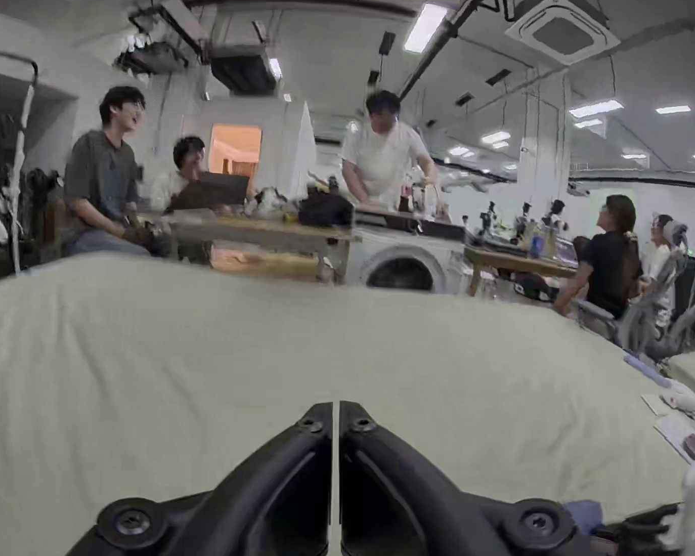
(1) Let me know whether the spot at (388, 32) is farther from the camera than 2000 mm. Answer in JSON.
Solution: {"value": true}
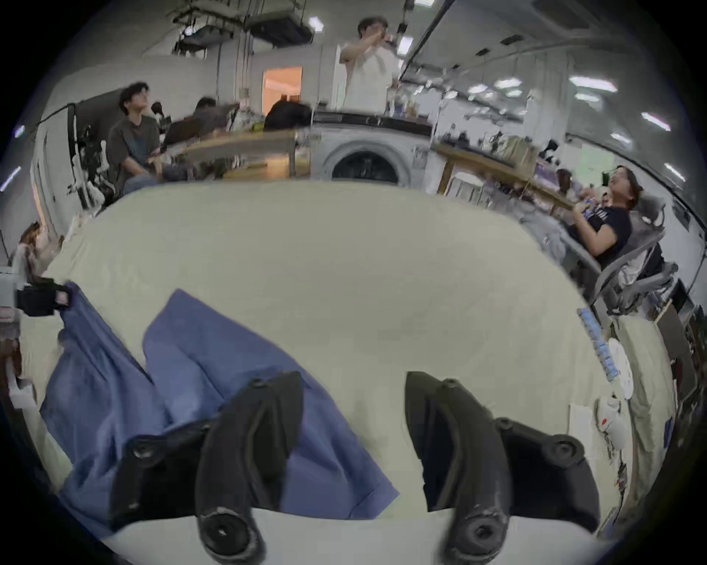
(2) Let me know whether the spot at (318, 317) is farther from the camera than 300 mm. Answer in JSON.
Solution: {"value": false}
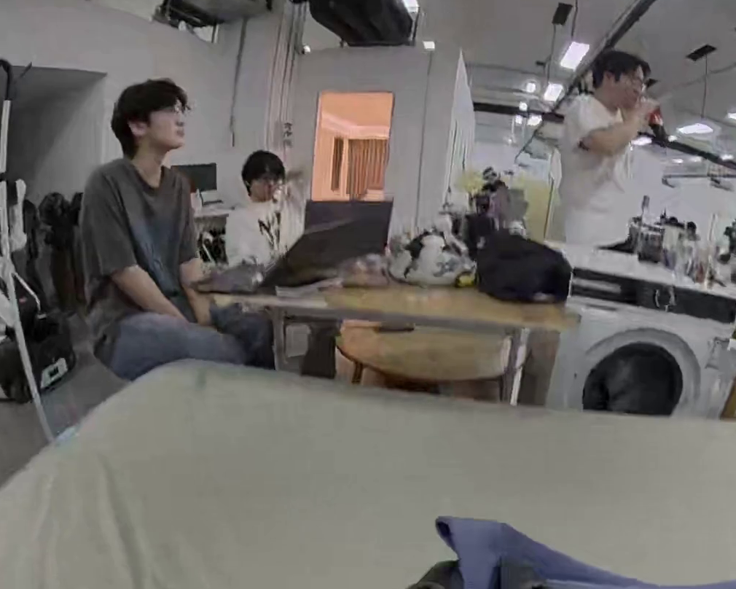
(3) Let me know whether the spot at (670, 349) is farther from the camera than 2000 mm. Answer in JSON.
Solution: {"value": false}
